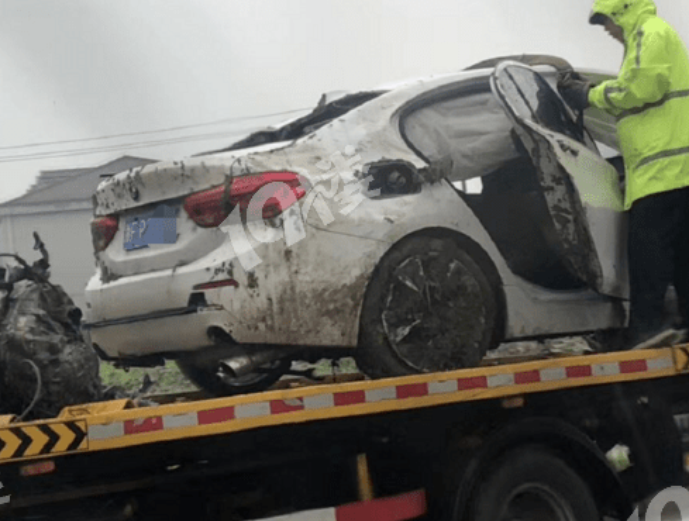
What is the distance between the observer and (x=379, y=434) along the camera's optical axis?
544 centimetres

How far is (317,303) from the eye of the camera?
215 inches

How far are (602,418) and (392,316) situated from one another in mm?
1172

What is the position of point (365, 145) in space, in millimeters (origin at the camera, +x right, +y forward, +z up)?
(86, 5735, 470)

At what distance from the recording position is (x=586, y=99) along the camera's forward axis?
256 inches

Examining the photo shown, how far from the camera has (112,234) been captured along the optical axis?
571 cm

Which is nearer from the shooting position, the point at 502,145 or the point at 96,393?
the point at 96,393

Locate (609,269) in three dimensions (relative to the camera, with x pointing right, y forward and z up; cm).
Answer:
(120, 641, -4)

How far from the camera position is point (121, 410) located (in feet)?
15.3

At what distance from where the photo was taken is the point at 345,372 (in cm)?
603

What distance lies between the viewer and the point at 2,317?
502 cm

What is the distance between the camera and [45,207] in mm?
6100

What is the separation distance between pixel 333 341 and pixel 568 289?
53.7 inches

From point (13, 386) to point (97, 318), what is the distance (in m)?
0.77

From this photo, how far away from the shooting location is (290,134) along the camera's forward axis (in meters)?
5.92

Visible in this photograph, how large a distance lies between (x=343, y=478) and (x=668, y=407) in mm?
1782

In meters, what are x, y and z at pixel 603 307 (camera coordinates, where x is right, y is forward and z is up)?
(1.19, 6.50, -0.22)

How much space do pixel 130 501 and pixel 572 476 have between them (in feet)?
6.46

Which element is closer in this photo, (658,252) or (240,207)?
(240,207)

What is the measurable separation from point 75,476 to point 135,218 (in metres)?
1.24

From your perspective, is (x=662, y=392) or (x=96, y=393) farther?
(x=662, y=392)
